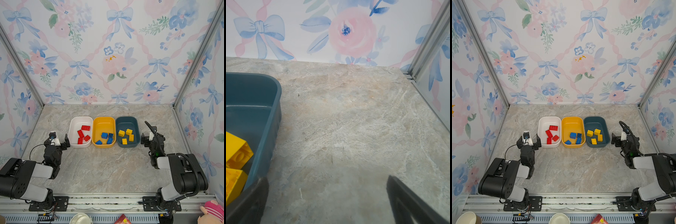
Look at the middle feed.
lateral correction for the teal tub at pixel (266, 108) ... left
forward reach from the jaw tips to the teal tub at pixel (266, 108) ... 6.4 inches
